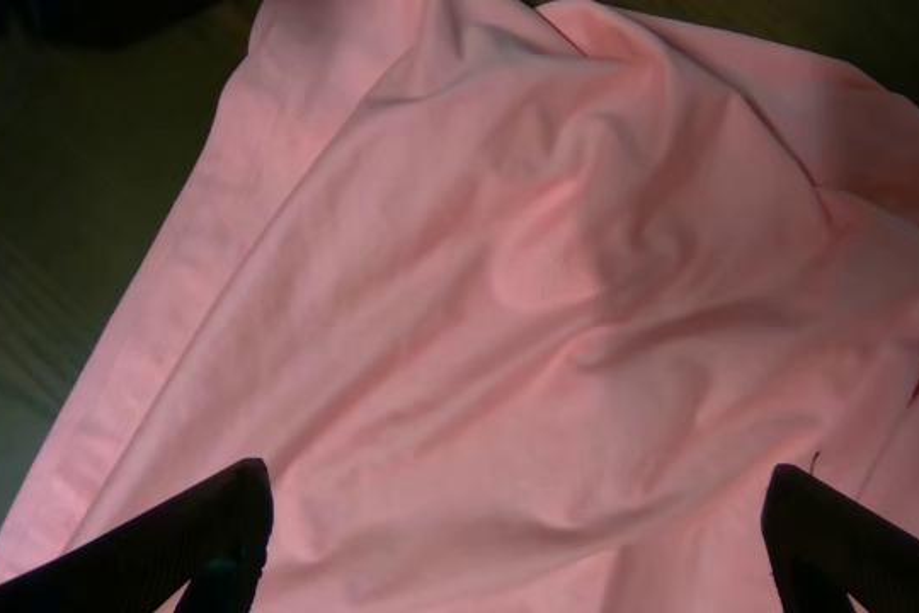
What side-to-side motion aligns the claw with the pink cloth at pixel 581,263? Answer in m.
right: 0.028

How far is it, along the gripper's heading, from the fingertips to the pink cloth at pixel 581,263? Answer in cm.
16.1

